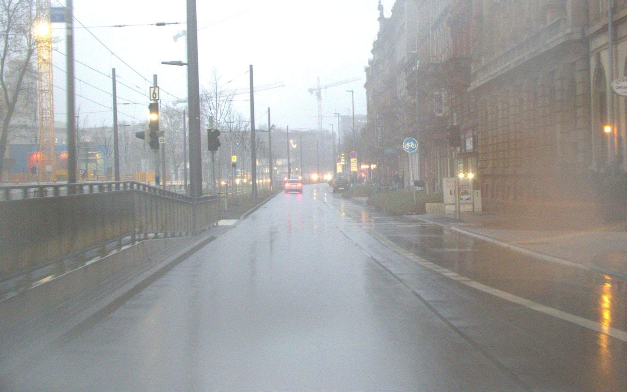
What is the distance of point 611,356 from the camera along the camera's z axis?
61.1 feet

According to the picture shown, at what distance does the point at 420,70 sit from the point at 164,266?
30.6 metres

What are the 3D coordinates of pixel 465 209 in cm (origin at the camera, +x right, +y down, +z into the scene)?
(623, 71, 4529)

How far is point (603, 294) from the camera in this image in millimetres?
18853

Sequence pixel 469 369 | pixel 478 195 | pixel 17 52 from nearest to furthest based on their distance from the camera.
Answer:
pixel 469 369
pixel 17 52
pixel 478 195

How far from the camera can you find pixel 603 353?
61.4 feet

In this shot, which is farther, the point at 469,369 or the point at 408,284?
the point at 408,284

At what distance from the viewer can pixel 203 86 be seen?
32.8 metres

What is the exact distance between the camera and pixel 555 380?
844 centimetres

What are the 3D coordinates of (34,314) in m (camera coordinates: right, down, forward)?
(-2.53, 1.11, 10.23)

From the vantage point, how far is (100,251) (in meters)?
15.4

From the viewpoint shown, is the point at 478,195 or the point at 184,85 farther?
the point at 478,195

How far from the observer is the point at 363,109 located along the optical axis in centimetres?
4608

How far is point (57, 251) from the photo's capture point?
39.9ft

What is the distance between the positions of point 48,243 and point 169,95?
2109cm

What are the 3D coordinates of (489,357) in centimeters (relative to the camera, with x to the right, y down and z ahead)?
(154, 142, 965)

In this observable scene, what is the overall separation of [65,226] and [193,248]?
876 centimetres

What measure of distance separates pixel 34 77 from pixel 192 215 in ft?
38.4

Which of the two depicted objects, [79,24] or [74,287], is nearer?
[74,287]

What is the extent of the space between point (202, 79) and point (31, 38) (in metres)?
18.5

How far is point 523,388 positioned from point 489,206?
3748 cm

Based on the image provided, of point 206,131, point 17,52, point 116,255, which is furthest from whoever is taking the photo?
point 206,131

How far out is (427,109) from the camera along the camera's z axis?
4575 cm
